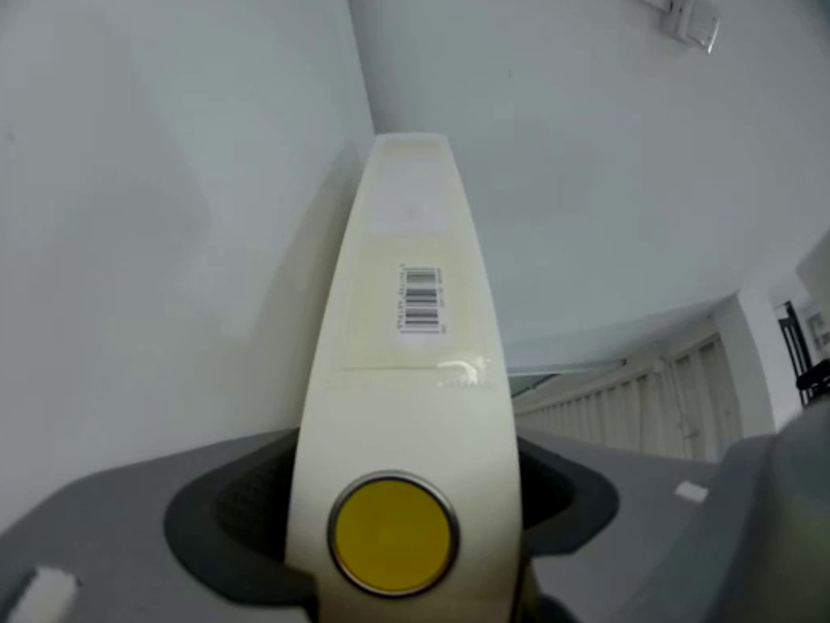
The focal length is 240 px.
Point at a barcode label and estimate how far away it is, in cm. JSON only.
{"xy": [420, 285], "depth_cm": 11.7}
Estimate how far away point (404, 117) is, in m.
0.329
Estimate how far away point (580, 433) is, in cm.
228.9
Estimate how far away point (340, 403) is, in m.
0.094
